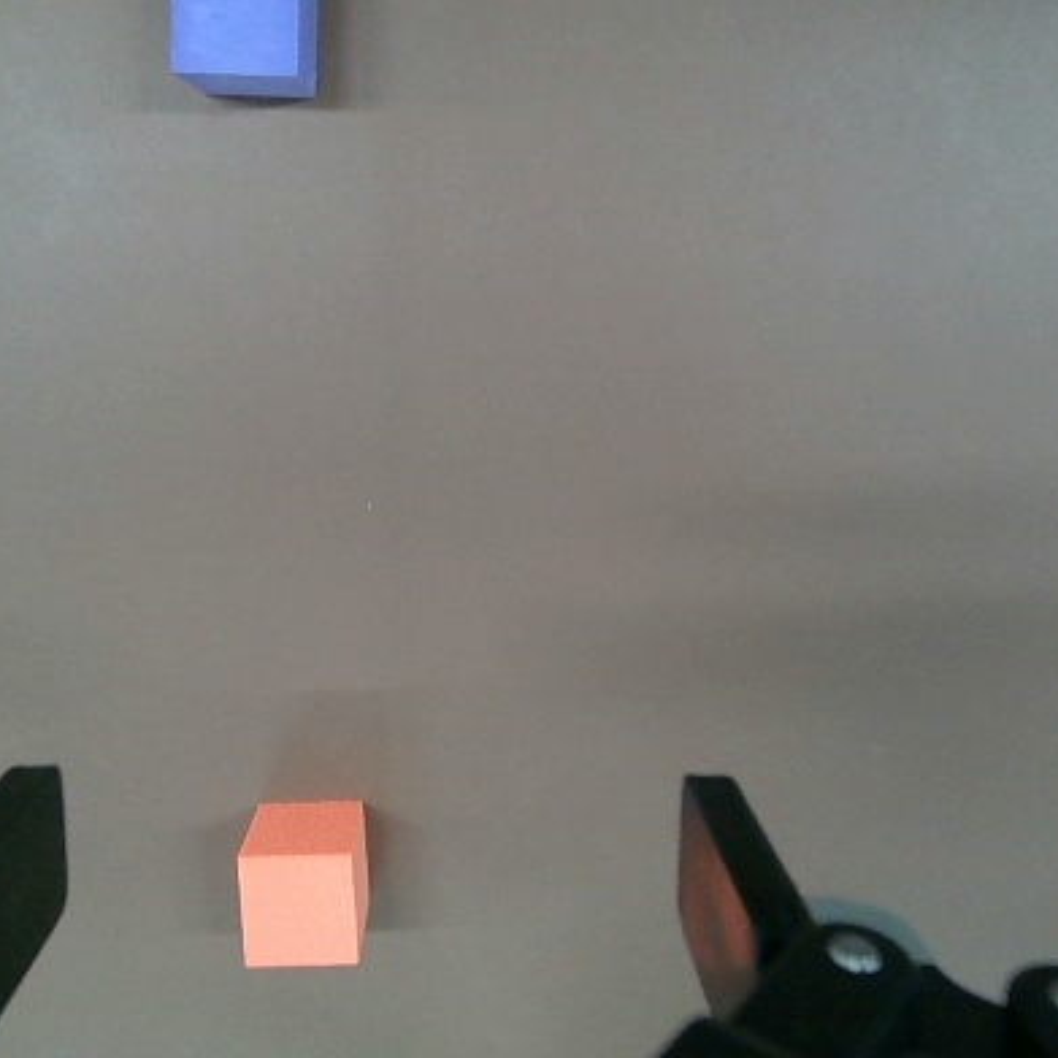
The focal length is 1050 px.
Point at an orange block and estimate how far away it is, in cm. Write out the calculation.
Position in the image: (304, 880)
Opposite edges: (239, 883), (369, 883)
Span in pixels = 369 - 239 = 130 px
True span ≈ 6.8 cm
Depth = focal length × true span / span in pixels = 1050 × 6.8 / 130 = 54.9 cm
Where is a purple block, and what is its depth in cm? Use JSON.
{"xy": [242, 17], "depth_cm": 47.5}
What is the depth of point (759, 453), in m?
0.56
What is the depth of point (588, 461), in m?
0.56
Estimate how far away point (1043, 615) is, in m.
0.58
